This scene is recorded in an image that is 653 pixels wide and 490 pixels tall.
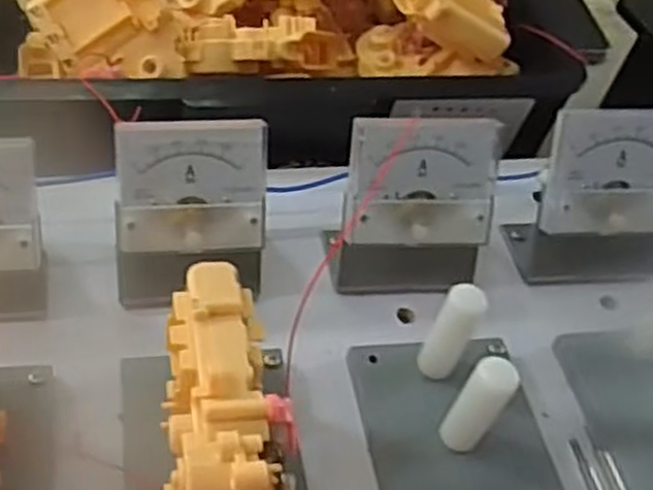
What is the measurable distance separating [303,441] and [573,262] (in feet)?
0.511

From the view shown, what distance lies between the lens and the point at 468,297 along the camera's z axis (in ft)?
1.028

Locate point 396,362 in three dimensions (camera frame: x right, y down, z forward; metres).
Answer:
(0.028, 0.050, 0.348)

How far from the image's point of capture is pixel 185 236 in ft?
1.082

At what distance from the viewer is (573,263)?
1.289ft

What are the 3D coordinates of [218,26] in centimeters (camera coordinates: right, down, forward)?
(-6.4, -12.7, 44.7)

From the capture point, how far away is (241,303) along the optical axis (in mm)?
271

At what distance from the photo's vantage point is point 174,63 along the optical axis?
1.400 ft

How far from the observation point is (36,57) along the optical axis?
438mm

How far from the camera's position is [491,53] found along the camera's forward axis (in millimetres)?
472

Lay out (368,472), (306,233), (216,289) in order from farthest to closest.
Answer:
(306,233)
(368,472)
(216,289)

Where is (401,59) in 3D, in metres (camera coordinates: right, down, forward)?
(0.045, -0.117, 0.505)

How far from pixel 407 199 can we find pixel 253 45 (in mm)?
145

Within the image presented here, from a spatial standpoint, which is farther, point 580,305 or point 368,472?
point 580,305

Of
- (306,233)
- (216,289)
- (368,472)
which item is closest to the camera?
(216,289)

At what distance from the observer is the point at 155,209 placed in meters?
0.326

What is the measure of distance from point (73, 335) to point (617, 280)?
26.1 cm

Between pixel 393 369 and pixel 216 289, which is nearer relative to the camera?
pixel 216 289

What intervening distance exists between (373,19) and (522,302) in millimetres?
255

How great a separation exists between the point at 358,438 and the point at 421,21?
248 millimetres

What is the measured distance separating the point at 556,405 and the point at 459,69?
222 mm

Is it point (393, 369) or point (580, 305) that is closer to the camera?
point (393, 369)

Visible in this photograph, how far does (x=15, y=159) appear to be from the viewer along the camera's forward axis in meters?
0.301
